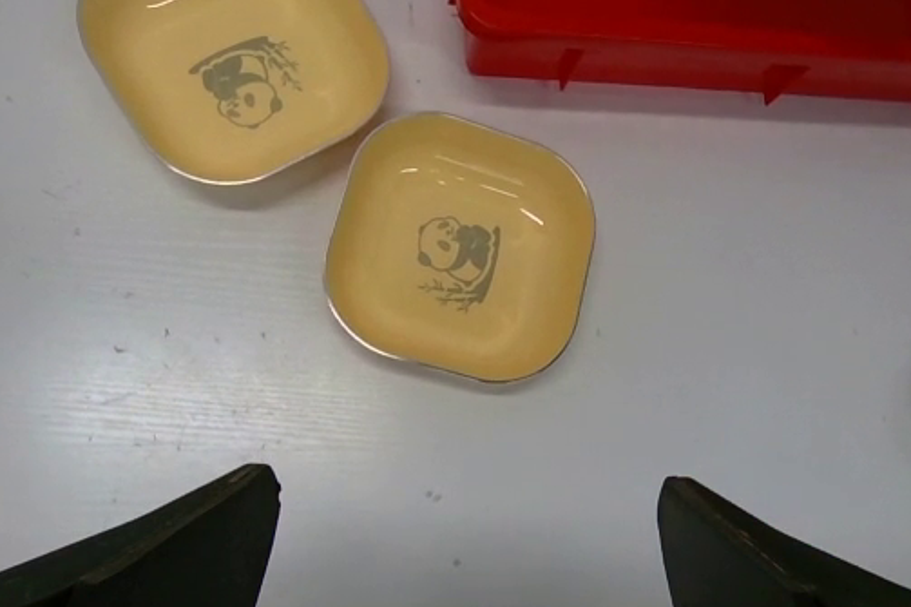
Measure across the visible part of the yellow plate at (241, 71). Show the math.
Actual size: about 15.2 cm
Opposite edges: (100, 74), (388, 74)
Size in pixels = 388 - 100 = 288 px
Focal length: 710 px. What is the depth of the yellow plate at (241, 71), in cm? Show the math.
Depth = focal length * actual size / size in pixels = 710 * 15.2 / 288 = 37.5 cm
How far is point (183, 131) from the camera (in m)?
0.40
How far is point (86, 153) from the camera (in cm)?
38.7
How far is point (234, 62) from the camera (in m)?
0.41
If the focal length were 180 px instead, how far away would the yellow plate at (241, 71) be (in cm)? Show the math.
Depth = focal length * actual size / size in pixels = 180 * 15.2 / 288 = 9.5 cm
